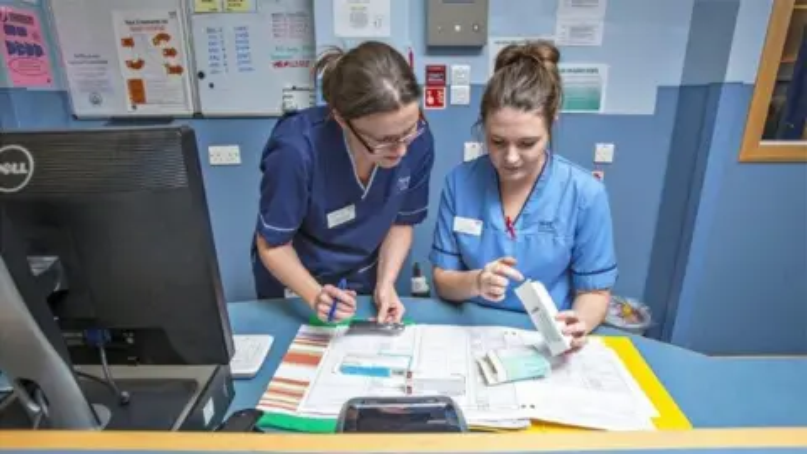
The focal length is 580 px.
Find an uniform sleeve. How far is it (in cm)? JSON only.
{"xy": [283, 190], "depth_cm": 112.9}
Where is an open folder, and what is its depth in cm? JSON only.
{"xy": [315, 360], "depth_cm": 99.9}
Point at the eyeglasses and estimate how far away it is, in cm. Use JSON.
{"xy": [389, 142], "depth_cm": 110.1}
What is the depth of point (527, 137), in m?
1.140
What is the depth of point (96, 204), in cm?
69.0
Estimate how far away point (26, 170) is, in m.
0.666
